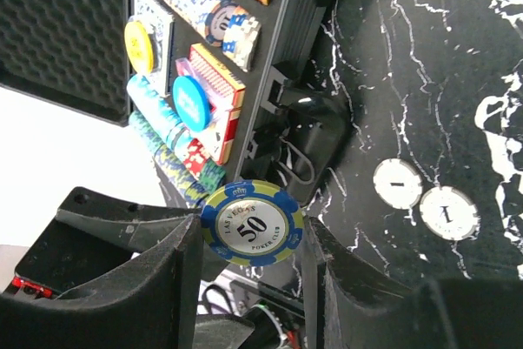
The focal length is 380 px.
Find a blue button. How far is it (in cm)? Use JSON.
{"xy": [189, 96], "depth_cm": 31.8}
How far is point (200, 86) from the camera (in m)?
0.31
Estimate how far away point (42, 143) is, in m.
0.60
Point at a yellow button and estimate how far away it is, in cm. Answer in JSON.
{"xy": [138, 43], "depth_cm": 36.2}
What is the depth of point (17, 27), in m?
0.46
